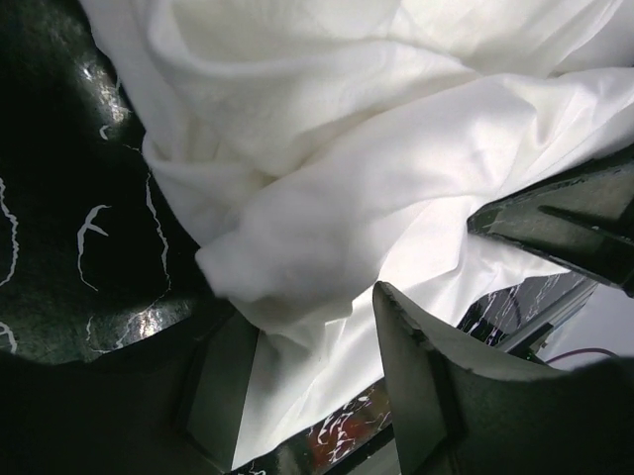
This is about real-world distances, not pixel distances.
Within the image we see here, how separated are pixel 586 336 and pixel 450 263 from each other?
765 millimetres

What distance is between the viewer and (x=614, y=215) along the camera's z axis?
18.6 cm

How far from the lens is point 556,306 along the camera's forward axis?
0.571 metres

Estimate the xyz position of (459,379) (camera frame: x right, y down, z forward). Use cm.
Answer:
(2.3, 2.2, 6.2)

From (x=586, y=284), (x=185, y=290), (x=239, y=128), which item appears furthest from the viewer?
(x=586, y=284)

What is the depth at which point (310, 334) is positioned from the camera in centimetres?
14.4

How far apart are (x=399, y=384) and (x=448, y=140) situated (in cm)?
8.1

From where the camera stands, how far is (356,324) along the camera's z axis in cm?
16.7

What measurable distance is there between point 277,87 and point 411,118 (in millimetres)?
47

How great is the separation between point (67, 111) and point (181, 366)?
0.204 feet

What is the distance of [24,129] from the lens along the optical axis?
0.082m

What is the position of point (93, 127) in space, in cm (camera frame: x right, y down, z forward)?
(-5.3, -2.7, 9.0)

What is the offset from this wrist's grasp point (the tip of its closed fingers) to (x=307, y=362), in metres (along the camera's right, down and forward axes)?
(-0.002, 0.029, 0.003)

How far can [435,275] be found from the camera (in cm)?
18.0

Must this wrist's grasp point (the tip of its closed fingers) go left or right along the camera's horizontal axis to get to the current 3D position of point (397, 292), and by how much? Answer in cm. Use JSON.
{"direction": "right", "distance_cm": 2.9}

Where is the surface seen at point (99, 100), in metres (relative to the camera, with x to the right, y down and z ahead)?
(-0.050, -0.032, 0.088)

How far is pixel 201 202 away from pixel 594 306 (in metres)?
0.842

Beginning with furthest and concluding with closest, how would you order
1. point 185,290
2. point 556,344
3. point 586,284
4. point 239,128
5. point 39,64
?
point 556,344 > point 586,284 > point 185,290 > point 239,128 > point 39,64

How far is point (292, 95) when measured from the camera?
107mm

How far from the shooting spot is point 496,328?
1.381 ft

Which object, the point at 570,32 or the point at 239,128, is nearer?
the point at 239,128

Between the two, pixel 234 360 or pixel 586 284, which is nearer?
pixel 234 360

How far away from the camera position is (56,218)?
95 mm

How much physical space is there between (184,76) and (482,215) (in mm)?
165

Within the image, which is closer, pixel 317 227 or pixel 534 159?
pixel 317 227

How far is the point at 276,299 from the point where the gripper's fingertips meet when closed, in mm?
28

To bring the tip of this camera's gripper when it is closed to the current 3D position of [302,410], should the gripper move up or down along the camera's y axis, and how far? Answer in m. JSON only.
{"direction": "down", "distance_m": 0.060}
